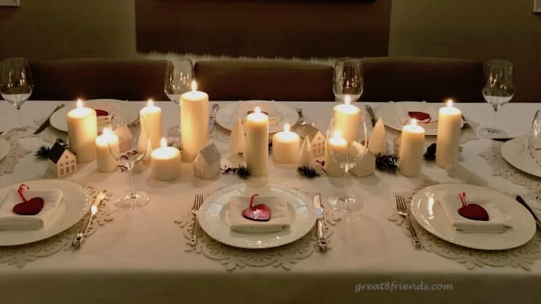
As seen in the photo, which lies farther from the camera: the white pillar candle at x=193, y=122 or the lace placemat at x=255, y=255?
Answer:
That's the white pillar candle.
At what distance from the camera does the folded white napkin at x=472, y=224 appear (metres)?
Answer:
It's about 2.09 meters away.
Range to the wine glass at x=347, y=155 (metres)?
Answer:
Around 2.23 meters.
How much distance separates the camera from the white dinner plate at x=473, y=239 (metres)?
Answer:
It's about 2.06 meters away.
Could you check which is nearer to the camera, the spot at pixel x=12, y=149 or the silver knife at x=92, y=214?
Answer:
The nearer one is the silver knife at x=92, y=214.
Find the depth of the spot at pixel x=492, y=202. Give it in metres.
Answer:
About 2.20 meters.
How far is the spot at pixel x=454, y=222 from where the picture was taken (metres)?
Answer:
Roughly 2.09 meters.
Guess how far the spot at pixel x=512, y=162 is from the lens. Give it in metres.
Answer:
It's roughly 2.46 meters from the lens.
